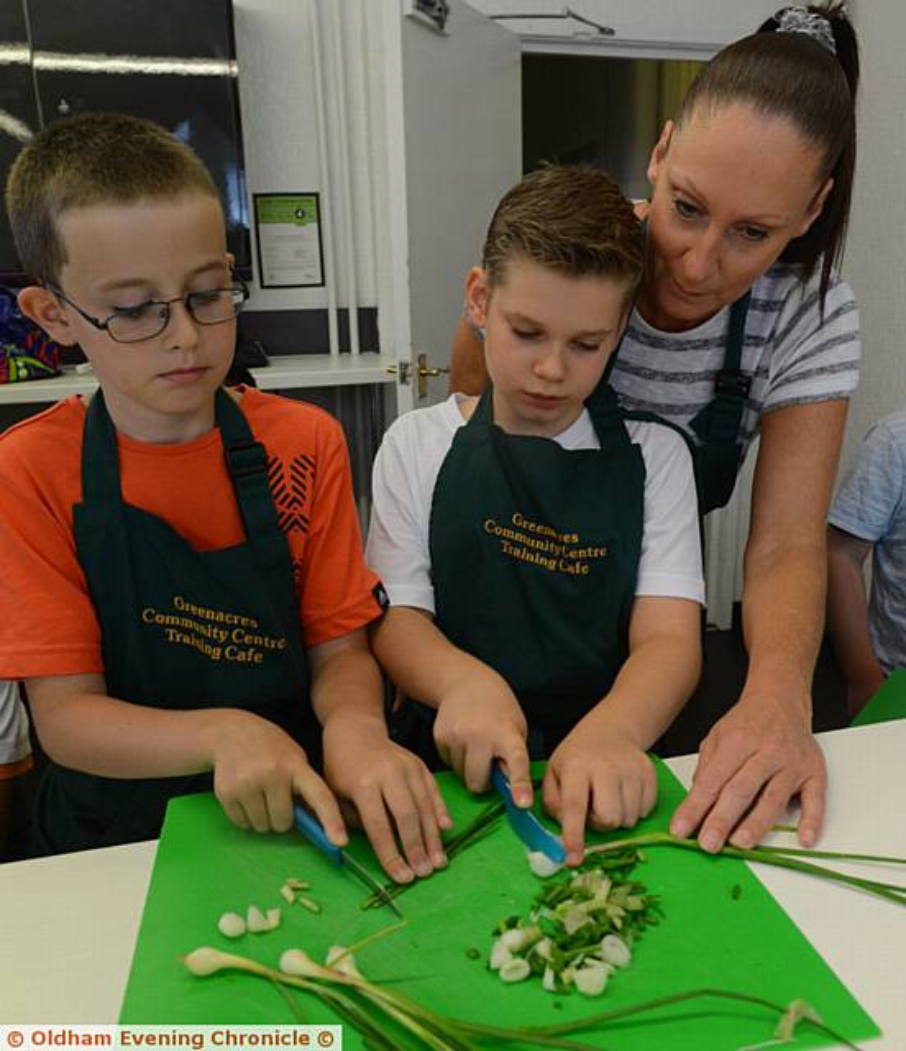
### So how long's the black-rimmed eyeglasses?
A) 0.225 m
B) 0.128 m
C) 0.072 m
D) 0.397 m
B

### Compute the depth of the black-rimmed eyeglasses in camera coordinates.
A) 1.479 m
B) 0.904 m
B

### Tell me which of the knife with blue handle at pixel column 338, row 854 and the apron with printed logo at pixel column 537, row 565 sits nearer to the lens.
A) the knife with blue handle
B) the apron with printed logo
A

